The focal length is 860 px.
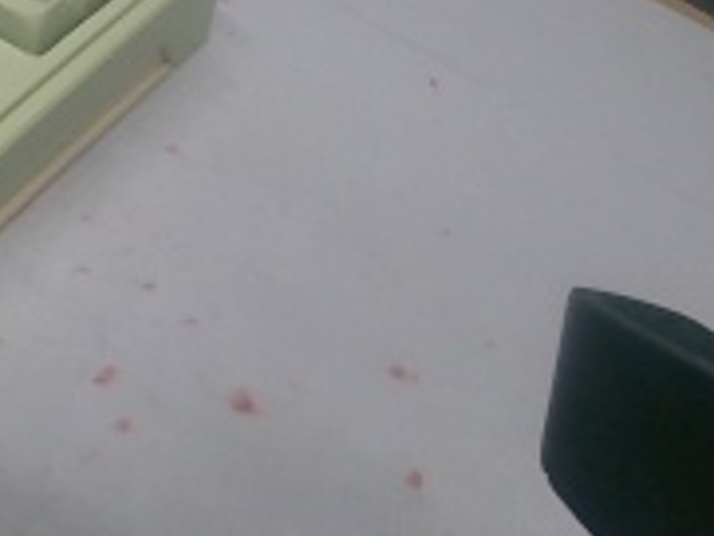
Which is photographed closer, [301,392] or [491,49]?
[301,392]

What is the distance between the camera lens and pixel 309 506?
15.6cm

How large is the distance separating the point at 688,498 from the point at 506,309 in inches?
5.45

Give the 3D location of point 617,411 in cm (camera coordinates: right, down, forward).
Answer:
(2.6, 1.5, 9.4)

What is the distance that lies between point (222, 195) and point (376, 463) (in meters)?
0.07

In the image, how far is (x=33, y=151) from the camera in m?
0.16

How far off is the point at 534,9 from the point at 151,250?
0.24 meters

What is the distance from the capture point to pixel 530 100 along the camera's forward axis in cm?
30.8

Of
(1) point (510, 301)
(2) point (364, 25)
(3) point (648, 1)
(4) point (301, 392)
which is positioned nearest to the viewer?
(4) point (301, 392)

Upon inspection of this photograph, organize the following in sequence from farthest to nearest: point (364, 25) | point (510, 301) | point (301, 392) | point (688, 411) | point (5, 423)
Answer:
point (364, 25)
point (510, 301)
point (301, 392)
point (5, 423)
point (688, 411)

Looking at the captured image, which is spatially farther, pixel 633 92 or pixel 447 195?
pixel 633 92

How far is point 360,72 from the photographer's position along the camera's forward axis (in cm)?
27.0

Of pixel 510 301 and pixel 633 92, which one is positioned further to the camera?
pixel 633 92

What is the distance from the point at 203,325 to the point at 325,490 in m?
0.04

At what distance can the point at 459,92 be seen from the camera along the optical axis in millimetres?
290

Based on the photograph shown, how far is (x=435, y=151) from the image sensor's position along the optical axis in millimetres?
259

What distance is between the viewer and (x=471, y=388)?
0.20m

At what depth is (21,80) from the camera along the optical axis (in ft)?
0.52

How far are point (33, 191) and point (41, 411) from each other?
52 mm

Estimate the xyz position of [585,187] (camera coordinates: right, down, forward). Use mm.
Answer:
(68, -24, 285)

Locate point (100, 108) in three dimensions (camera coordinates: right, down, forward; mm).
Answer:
(-58, -36, 189)

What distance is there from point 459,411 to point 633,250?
0.345ft

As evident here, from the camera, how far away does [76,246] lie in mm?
170
